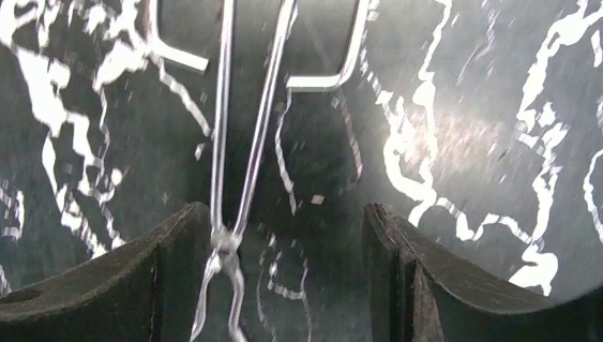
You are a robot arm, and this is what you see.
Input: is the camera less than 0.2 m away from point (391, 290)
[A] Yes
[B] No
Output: [A] Yes
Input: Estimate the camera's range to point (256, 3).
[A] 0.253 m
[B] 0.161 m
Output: [B] 0.161 m
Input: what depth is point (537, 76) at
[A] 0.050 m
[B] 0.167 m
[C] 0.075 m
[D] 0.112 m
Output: [B] 0.167 m
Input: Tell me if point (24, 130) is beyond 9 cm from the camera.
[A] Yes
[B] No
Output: [A] Yes
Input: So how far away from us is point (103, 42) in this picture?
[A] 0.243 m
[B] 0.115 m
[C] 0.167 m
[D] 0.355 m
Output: [C] 0.167 m
